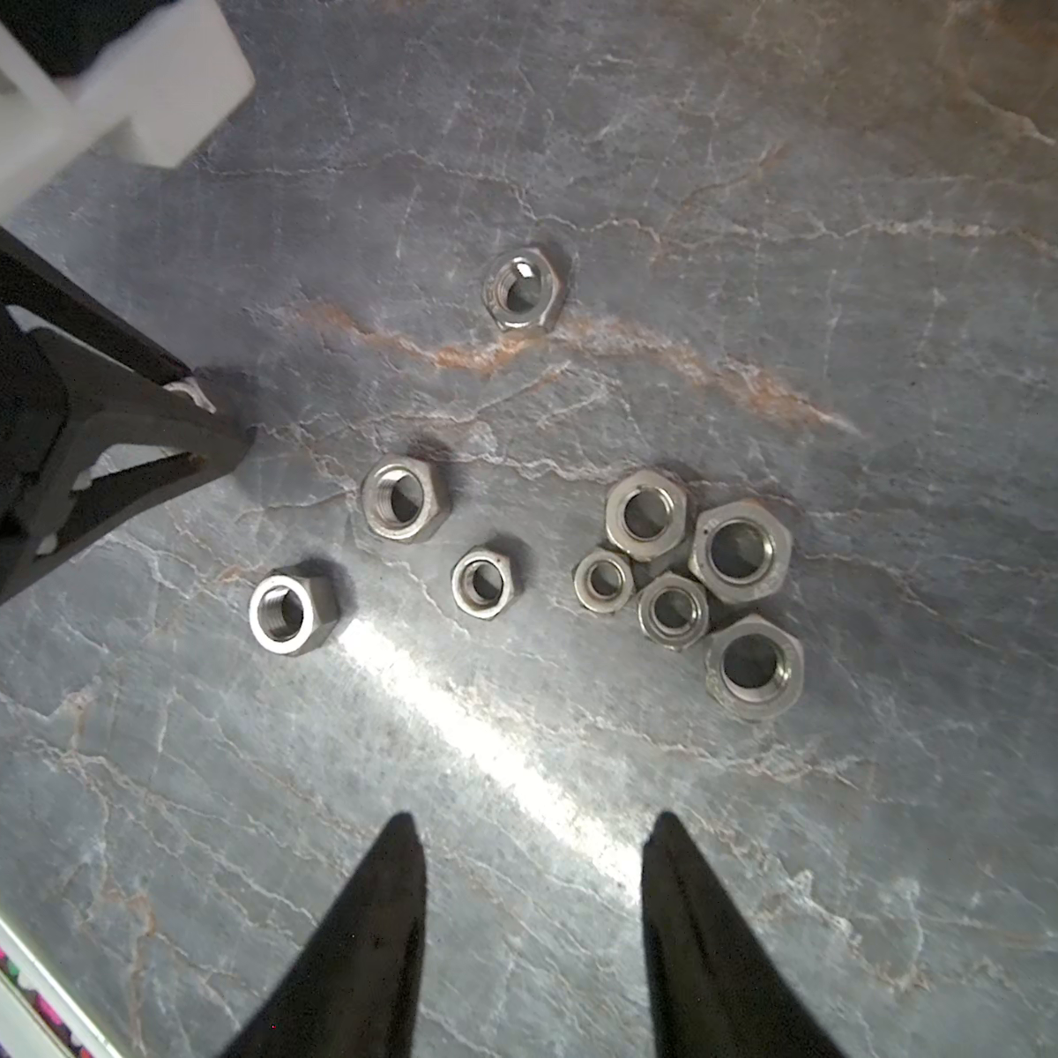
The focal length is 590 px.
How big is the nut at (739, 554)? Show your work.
Physical size ≈ 2.5 cm
Endpoints: (729, 603), (752, 500)
Size in the image = √((752 - 729)² + (603 - 500)²) = 106 px
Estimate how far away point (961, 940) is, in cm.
14.8
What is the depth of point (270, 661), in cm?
19.6
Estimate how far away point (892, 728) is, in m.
0.152
